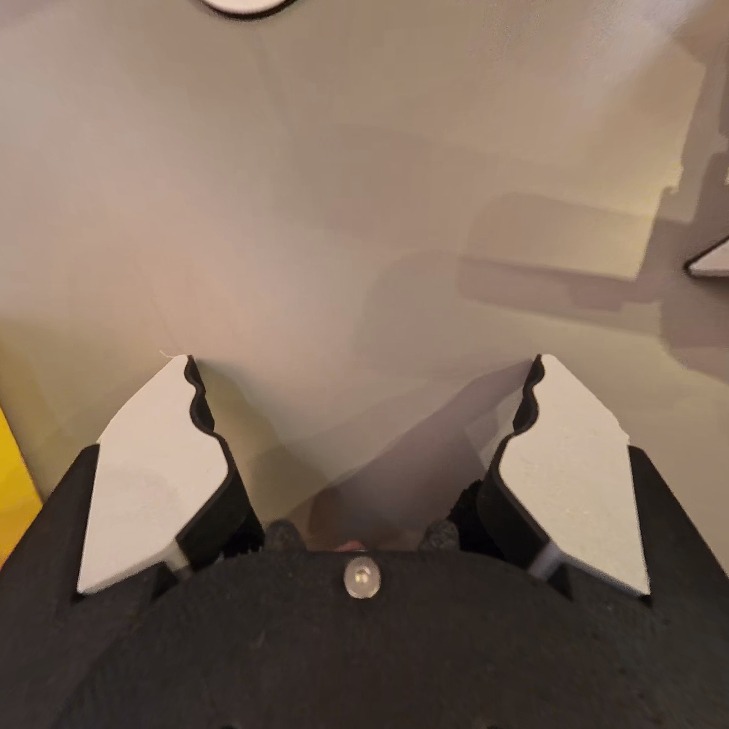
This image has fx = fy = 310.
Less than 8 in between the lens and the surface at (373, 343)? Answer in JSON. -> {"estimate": true}
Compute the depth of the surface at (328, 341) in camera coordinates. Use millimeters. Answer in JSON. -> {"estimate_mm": 134}
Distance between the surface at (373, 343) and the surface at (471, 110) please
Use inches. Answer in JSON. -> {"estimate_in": 4.7}
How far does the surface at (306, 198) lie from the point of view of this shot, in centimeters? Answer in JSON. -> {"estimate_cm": 14.0}
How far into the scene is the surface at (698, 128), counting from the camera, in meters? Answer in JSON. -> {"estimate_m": 0.141}
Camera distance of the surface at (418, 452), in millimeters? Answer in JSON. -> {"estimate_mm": 130}
